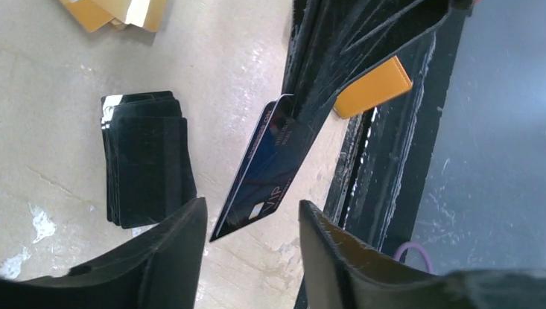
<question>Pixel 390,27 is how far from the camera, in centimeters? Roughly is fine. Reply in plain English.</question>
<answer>Somewhere near 14 cm.</answer>
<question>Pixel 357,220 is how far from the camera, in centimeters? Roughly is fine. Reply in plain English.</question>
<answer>Somewhere near 38 cm.</answer>
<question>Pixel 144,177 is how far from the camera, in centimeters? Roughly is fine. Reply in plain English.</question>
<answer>Somewhere near 25 cm.</answer>
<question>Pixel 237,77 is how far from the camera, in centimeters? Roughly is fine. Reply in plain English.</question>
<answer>Somewhere near 31 cm.</answer>
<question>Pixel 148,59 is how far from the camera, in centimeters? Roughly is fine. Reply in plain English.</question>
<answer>Somewhere near 27 cm.</answer>
